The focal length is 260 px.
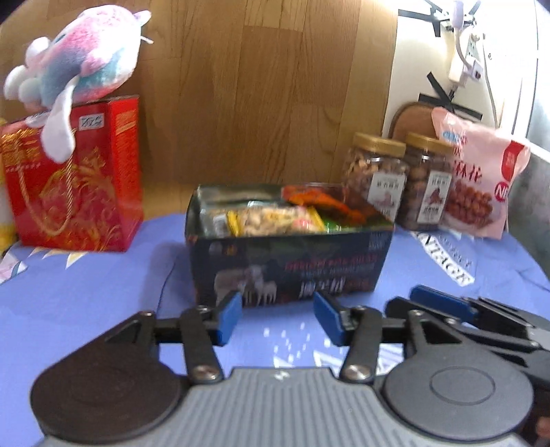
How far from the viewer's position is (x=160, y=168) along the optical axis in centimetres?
37.0

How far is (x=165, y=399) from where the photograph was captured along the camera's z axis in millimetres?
43

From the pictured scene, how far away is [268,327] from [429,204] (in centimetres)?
34.0

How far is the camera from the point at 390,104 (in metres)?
0.388

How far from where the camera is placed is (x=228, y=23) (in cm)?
26.5

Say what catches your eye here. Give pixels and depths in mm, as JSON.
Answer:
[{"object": "blue cloth", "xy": [102, 292], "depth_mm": 220}, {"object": "snack box", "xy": [292, 268], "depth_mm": 229}]

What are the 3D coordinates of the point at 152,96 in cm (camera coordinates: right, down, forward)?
(-19.3, -20.8, 30.5)

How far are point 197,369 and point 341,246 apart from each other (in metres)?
0.191

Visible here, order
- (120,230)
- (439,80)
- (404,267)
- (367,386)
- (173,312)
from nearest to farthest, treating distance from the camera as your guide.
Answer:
1. (367,386)
2. (173,312)
3. (120,230)
4. (404,267)
5. (439,80)

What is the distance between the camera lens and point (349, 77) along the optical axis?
346 mm

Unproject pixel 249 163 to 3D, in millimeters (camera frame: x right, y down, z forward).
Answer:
(-52, -118, 404)

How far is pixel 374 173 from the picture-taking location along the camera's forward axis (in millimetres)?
349

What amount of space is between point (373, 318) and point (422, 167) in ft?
1.175

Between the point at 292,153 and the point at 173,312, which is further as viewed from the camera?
the point at 292,153

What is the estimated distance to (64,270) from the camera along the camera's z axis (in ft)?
0.754

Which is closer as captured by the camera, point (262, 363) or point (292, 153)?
point (262, 363)

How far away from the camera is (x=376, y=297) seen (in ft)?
0.883

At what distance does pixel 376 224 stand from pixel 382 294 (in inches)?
3.21
